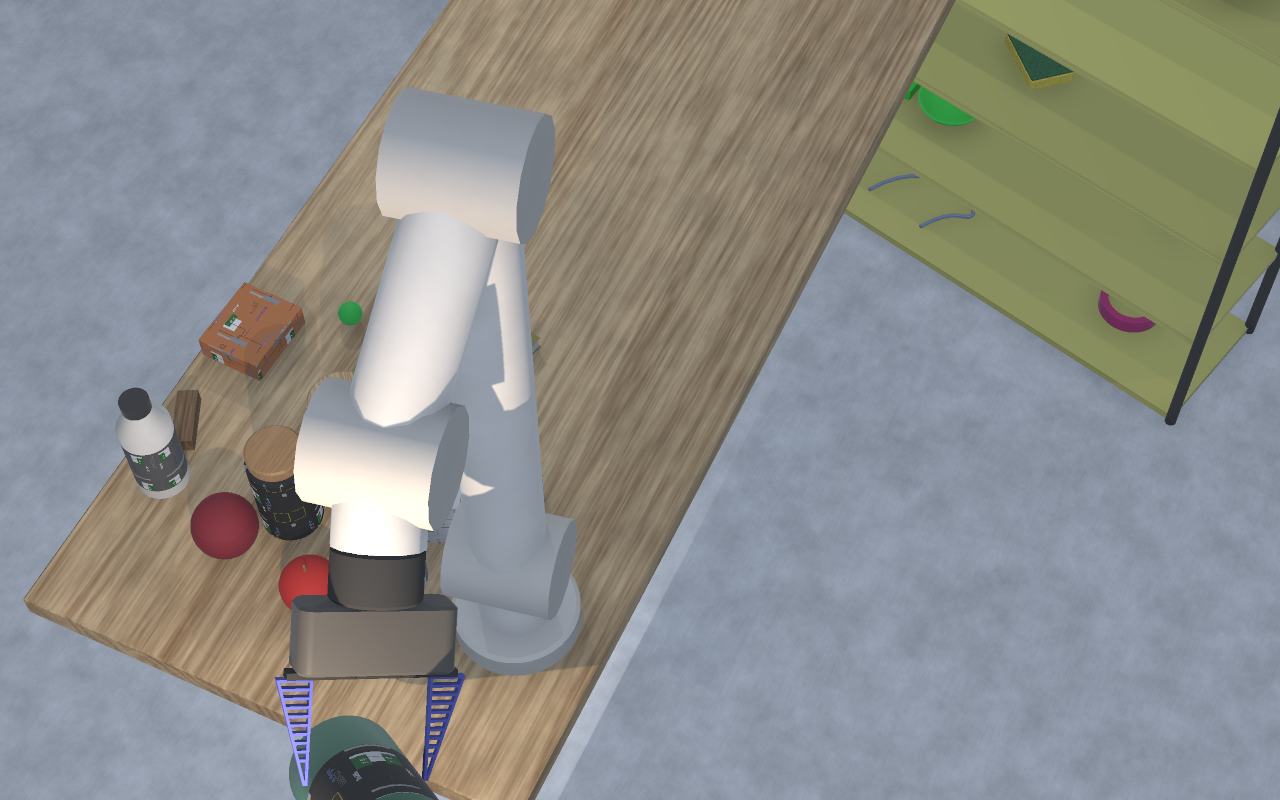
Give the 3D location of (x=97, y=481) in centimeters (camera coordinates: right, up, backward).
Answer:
(-81.4, -12.2, -304.9)

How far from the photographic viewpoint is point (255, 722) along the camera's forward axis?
2.828 m

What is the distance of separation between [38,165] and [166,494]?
151.0 centimetres

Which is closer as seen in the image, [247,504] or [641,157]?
[247,504]

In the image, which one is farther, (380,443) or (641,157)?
(641,157)

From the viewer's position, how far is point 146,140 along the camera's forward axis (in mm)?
3421

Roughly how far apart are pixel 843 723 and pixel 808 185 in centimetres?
87.4

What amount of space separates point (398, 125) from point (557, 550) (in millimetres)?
542

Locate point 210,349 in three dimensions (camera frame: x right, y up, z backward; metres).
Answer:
(-0.454, 0.053, -2.148)

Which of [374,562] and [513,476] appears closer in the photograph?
[374,562]

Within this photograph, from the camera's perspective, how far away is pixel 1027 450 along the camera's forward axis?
3056 mm

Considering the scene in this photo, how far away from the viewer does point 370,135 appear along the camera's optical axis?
233.5 centimetres

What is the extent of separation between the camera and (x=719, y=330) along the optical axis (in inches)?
85.67

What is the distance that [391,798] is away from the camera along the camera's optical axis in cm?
141.5

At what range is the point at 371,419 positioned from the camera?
146.5 centimetres

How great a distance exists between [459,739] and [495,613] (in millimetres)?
126

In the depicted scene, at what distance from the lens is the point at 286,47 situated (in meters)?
3.534
